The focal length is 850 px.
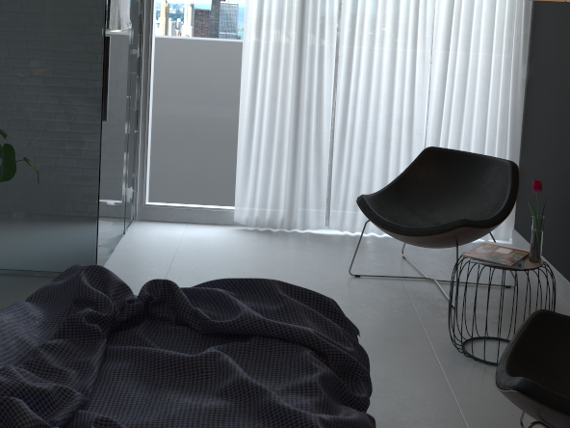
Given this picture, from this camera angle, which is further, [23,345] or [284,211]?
[284,211]

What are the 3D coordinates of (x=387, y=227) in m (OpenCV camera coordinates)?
(0.54, 0.06, 4.53)

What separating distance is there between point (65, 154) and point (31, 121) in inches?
9.6

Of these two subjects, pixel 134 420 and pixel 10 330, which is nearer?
pixel 134 420

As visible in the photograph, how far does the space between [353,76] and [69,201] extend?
2.04 metres

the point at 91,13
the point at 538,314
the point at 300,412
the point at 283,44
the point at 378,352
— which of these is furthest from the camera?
the point at 283,44

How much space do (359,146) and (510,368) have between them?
9.42 feet

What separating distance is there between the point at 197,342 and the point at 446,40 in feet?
11.4

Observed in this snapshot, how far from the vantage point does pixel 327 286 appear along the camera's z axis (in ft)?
15.3

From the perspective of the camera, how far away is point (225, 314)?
251 centimetres

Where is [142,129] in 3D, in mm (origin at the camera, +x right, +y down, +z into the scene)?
(-943, -553, 5582)

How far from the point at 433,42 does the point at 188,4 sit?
1.62 metres

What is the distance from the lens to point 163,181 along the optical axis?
18.8 feet

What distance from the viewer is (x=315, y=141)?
5527 mm

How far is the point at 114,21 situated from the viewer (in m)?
4.41

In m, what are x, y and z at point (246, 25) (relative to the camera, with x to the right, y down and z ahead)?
(-0.24, -1.20, 5.34)

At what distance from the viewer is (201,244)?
5.28 meters

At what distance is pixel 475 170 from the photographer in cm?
495

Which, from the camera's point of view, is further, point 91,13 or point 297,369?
point 91,13

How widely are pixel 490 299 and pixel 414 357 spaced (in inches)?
37.9

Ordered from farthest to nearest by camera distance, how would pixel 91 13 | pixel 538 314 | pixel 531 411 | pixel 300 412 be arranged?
1. pixel 91 13
2. pixel 538 314
3. pixel 531 411
4. pixel 300 412

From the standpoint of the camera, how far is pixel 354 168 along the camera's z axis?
18.4 ft

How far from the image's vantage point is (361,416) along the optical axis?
86.0 inches
